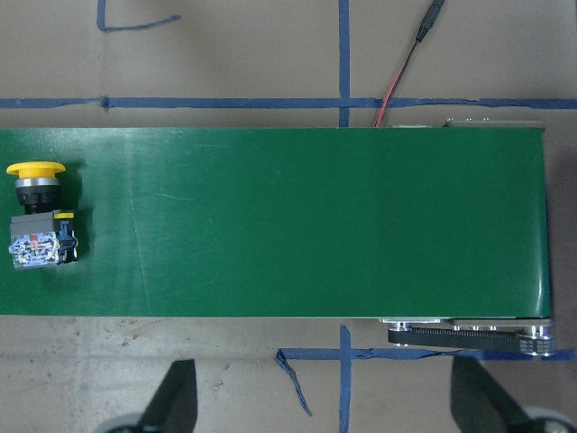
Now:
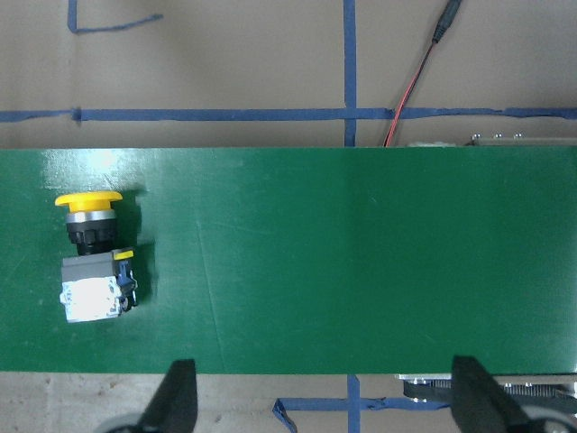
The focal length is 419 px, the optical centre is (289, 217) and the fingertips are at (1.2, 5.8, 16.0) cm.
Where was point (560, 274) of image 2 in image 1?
[523, 235]
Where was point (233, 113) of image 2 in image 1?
[242, 101]
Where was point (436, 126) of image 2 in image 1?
[419, 114]
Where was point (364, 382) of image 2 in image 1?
[355, 335]
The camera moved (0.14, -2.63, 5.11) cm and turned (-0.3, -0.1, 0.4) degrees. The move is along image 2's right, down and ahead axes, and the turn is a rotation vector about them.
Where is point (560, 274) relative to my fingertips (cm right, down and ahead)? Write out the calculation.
In image 1: (523, 235)
Lens distortion: small
Without the rotation = (523, 235) rotated by (0.3, 0.1, -0.4) degrees = (524, 231)
Shift in y = 231 - 274 = -43 px
Pixels from centre = 231 - 217 = 14 px
Depth = (focal length * move down - pixels from centre * move ahead) / shift = (419 * (-2.63) - 14 * 5.11) / (-43) = (-1101.97 - 71.54) / (-43) = -1173.51 / (-43) = 27.3 cm
Right of the camera = (x - centre x) * depth / focal length = (560 - 289) * 27.3 / 419 = 17.7 cm
Down from the camera = (y - centre y) * depth / focal length = (274 - 217) * 27.3 / 419 = 3.7 cm
From the fingertips = (right, down, depth) - fingertips = (17.7, 3.7, 27.3) - (1.2, 5.8, 16.0) = (16.5, -2.1, 11.3) cm
Would closing now pinch that exact spot? no
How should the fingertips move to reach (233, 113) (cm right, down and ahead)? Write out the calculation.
In image 1: (242, 101)
Lens distortion: small
Without the rotation = (242, 101) rotated by (0.3, 0.1, -0.4) degrees = (242, 99)
Shift in y = 99 - 113 = -14 px
Pixels from centre = 99 - 217 = -118 px
Depth = (focal length * move down - pixels from centre * move ahead) / shift = (419 * (-2.63) - (-118) * 5.11) / (-14) = (-1101.97 - (-602.98)) / (-14) = -498.99 / (-14) = 35.6 cm
Right of the camera = (x - centre x) * depth / focal length = (233 - 289) * 35.6 / 419 = -4.8 cm
Down from the camera = (y - centre y) * depth / focal length = (113 - 217) * 35.6 / 419 = -8.8 cm
From the fingertips = (right, down, depth) - fingertips = (-4.8, -8.8, 35.6) - (1.2, 5.8, 16.0) = (-6.0, -14.6, 19.6) cm
Would closing now pinch that exact spot? no
